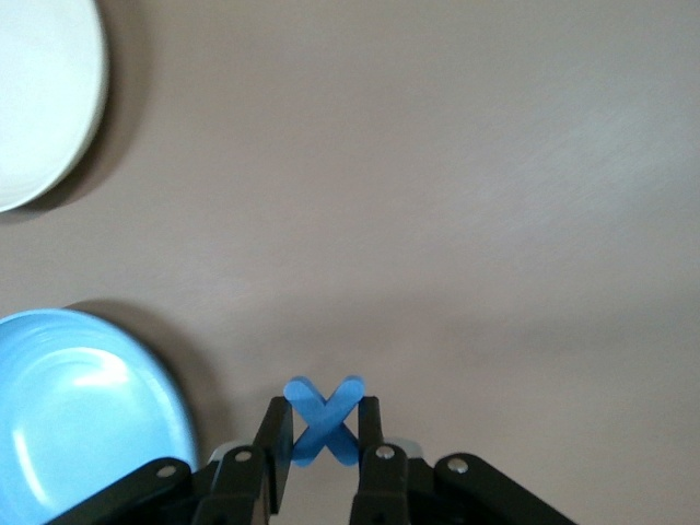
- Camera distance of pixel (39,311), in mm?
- 265 millimetres
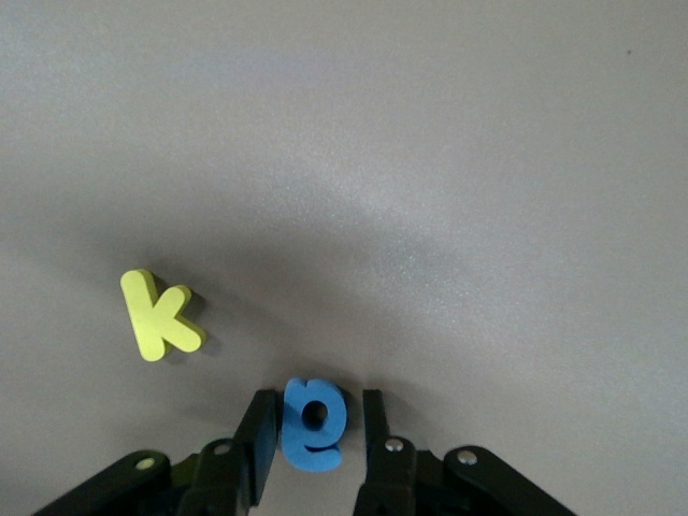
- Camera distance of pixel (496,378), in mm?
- 163 millimetres
